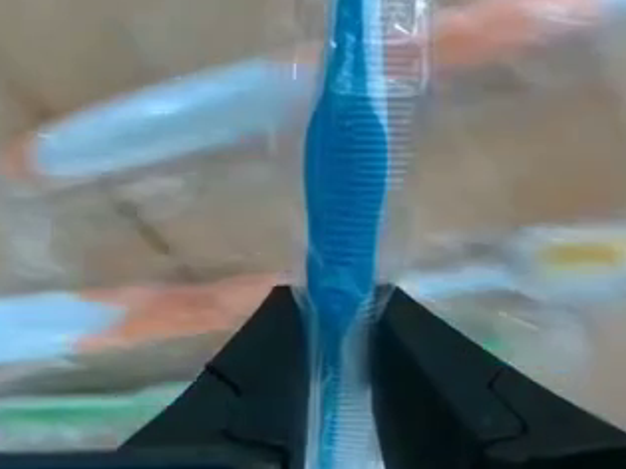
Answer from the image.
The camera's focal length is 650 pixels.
**Question:** Where along the depth axis is the blue toothbrush located at (340, 156), counting from the camera?
(A) 175 mm (B) 330 mm (C) 92 mm
**Answer:** C

**Question:** Which is the more distant of pixel (209, 424) and pixel (303, 100)?
(A) pixel (303, 100) (B) pixel (209, 424)
**Answer:** A

**Question:** Tell me if pixel (422, 322) is farther away than pixel (545, 179).
(A) Yes (B) No
**Answer:** B

**Question:** Tell me the distance from the viewpoint to pixel (617, 320).
(A) 96 mm (B) 164 mm
**Answer:** B

**Question:** Quick one: depth of pixel (418, 2)?
(A) 81 mm (B) 124 mm (C) 189 mm
**Answer:** B

**Question:** Where along the depth axis is pixel (66, 314), counting from the camera?
(A) 70 mm (B) 146 mm
**Answer:** B

